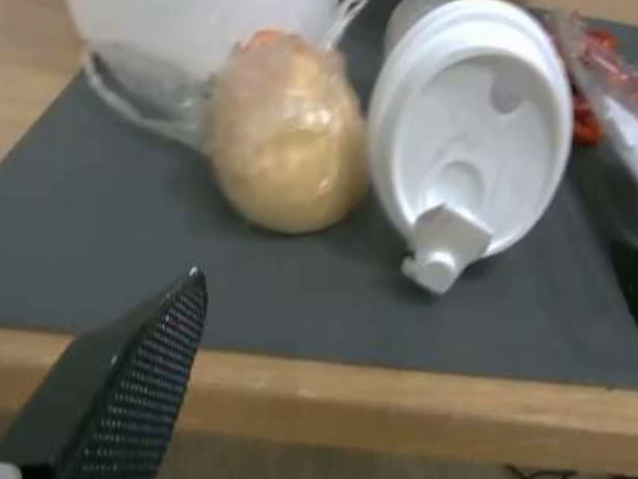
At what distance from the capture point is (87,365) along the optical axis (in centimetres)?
8.7

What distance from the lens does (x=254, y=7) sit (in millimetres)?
298

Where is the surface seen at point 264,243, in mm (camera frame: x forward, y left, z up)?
(233, 25, -1)

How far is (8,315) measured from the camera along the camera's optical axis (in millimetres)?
199

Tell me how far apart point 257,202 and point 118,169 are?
0.088 m

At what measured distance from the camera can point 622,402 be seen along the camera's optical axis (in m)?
0.188

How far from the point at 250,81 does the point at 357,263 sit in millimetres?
77

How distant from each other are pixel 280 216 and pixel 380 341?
0.208 feet

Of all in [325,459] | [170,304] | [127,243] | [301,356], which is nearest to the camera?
[170,304]

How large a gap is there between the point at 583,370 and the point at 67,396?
0.626 ft

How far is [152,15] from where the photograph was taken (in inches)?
11.58

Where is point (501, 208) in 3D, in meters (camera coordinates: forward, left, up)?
(0.207, -0.080, 0.010)

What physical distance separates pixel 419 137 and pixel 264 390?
0.095 metres

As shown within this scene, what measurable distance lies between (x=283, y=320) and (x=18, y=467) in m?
0.136

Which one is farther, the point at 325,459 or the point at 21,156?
the point at 325,459

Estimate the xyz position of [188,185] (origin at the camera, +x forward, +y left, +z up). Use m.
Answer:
(0.257, 0.066, 0.021)

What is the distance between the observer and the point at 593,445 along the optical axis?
18.4 cm

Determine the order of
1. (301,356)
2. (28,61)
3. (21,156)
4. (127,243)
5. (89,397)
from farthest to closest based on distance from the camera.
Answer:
(28,61) → (21,156) → (127,243) → (301,356) → (89,397)

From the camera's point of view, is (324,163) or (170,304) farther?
(324,163)

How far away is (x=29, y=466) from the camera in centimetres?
7.1

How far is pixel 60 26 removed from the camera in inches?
14.68

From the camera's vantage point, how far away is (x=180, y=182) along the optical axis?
0.258 m

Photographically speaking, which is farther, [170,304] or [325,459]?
[325,459]
